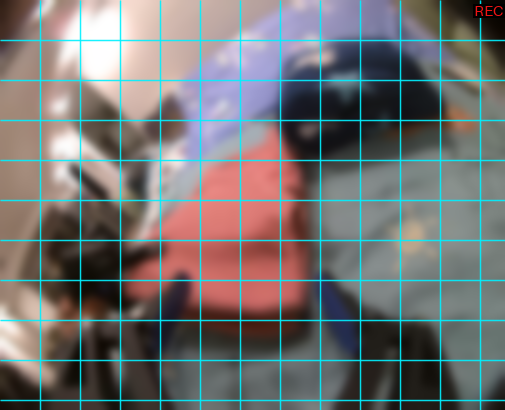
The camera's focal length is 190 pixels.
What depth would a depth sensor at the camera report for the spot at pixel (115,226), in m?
3.534 metres
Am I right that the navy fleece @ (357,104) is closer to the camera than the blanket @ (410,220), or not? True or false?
false
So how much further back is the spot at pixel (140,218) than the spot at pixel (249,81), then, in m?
0.447 metres
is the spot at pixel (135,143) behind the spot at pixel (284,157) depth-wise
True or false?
true
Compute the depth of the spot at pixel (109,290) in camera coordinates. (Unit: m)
0.175 metres
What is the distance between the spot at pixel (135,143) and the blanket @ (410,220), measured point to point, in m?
4.397 metres
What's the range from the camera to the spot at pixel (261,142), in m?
0.364 metres
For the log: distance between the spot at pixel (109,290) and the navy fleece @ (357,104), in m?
0.345 metres
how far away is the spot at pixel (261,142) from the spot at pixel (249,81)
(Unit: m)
0.698 metres
